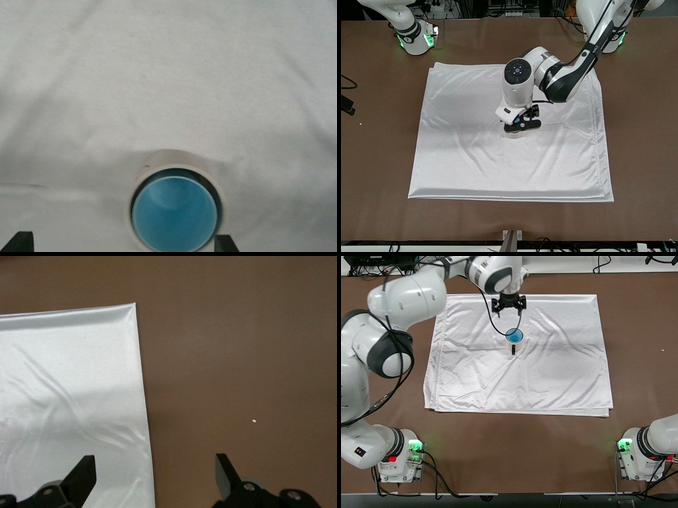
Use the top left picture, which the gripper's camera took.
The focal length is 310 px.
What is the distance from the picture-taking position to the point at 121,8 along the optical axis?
0.340m

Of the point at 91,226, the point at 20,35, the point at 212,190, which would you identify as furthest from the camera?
the point at 91,226

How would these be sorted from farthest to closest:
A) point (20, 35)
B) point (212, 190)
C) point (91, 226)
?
1. point (91, 226)
2. point (20, 35)
3. point (212, 190)

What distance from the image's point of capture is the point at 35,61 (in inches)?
13.55

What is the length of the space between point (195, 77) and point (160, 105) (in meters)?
0.049

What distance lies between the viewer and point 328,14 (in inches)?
13.69

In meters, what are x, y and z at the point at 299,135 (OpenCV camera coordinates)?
(0.148, 0.011, 0.362)

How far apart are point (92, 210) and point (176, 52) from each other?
0.694 ft

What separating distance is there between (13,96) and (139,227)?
0.691 ft

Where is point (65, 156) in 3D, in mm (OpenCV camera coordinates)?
(-122, 37, 358)

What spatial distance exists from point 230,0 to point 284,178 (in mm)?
210

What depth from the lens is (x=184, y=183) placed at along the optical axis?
35.5 centimetres

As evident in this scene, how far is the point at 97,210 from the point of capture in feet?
1.204

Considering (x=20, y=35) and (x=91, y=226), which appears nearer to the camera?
(x=20, y=35)

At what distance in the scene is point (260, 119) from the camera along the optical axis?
35.9 cm

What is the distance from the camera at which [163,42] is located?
0.346 m

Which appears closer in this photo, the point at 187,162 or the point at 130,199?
the point at 130,199

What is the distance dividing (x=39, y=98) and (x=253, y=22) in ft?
0.837

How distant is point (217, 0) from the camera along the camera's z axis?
343 mm

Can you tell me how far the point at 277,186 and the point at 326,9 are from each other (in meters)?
0.202

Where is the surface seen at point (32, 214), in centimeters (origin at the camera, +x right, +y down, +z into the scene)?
(-16.8, 10.9, 36.5)

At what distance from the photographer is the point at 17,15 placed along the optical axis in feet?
1.107
